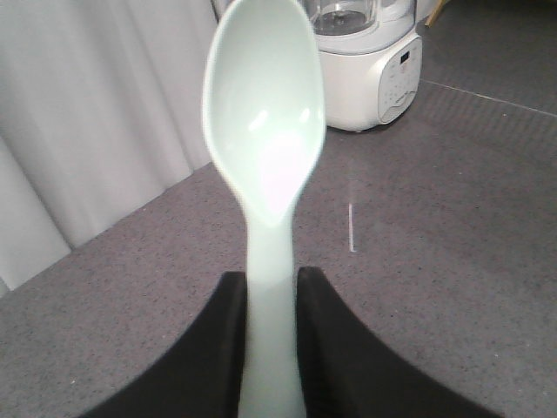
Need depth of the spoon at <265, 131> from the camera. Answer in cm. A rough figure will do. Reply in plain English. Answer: The camera sees the spoon at <265, 131> at a depth of 14 centimetres.
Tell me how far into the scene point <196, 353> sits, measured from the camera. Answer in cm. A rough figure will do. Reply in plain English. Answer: From where the picture was taken, point <196, 353> is about 8 centimetres away.
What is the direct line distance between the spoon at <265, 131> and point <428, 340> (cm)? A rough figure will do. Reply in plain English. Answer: The spoon at <265, 131> and point <428, 340> are 43 centimetres apart.
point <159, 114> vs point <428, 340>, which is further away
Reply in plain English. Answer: For point <159, 114> versus point <428, 340>, the deeper object is point <159, 114>.
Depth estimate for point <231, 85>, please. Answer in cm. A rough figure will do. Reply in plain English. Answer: In this image, the depth of point <231, 85> is roughly 14 centimetres.
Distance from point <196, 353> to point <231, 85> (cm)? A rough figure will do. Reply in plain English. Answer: The direct distance between point <231, 85> and point <196, 353> works out to 8 centimetres.
